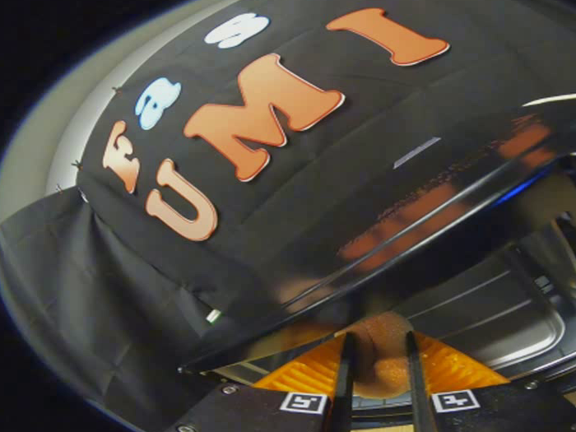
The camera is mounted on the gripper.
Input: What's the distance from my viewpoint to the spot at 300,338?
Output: Approximately 0.116 metres.
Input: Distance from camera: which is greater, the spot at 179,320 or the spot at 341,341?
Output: The spot at 179,320 is further.
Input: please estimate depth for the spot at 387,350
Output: It's roughly 0.111 metres from the lens.
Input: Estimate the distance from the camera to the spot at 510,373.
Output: The camera is 0.107 metres from the spot at 510,373.
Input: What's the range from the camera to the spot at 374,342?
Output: Depth: 0.117 metres.
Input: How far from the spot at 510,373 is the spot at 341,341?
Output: ~0.133 metres
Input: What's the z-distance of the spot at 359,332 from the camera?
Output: I'd say 0.126 metres.
